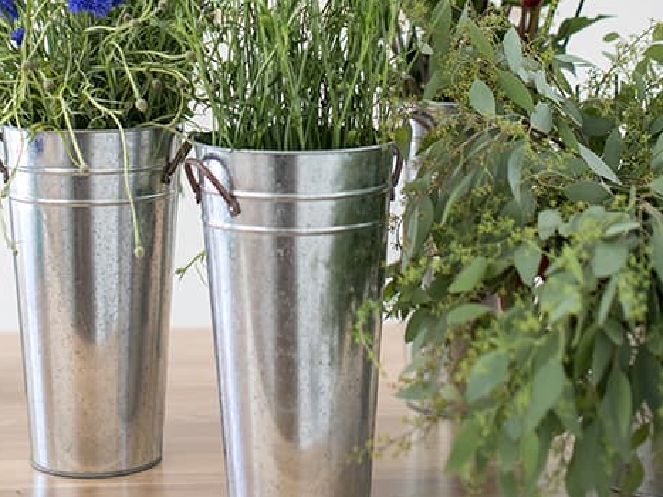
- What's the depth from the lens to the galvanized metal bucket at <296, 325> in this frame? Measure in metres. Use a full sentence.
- The scene depth at the galvanized metal bucket at <296, 325> is 1.82 m.
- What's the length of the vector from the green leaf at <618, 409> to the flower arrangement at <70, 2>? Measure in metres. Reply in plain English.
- Straight-line distance, the green leaf at <618, 409> to the flower arrangement at <70, 2>: 0.55 m.
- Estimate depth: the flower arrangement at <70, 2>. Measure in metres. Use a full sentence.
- The distance between the lens and the flower arrangement at <70, 2> is 1.86 m.
